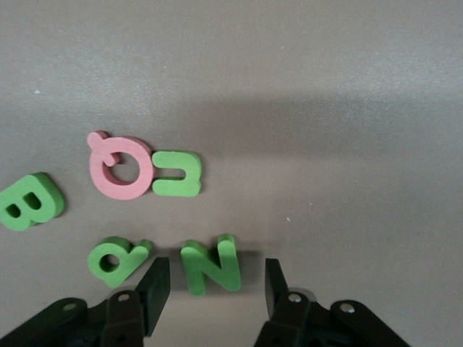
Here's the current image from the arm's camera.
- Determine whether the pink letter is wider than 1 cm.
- yes
